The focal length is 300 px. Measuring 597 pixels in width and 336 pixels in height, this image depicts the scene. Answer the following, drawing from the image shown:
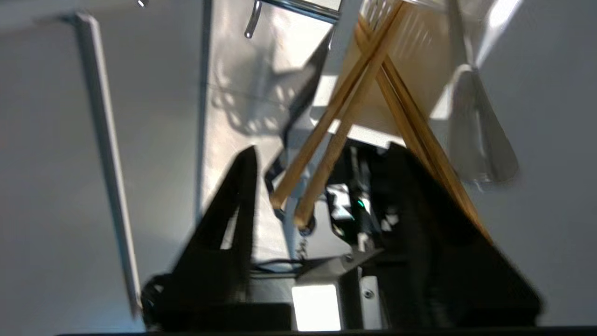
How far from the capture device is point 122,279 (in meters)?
0.519

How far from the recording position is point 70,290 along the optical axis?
16.05 inches

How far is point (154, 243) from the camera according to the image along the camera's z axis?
23.54 inches

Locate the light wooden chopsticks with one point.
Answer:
(329,117)

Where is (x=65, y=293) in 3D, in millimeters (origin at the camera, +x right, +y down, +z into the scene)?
(-310, 161, 399)

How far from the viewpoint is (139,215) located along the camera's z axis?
52.9cm

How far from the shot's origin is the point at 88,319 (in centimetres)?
45.4

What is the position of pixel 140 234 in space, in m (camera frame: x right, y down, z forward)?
(-0.284, 0.110, 0.540)

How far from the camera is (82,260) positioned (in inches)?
16.49

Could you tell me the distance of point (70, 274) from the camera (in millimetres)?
403

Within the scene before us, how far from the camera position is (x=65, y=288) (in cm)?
39.6
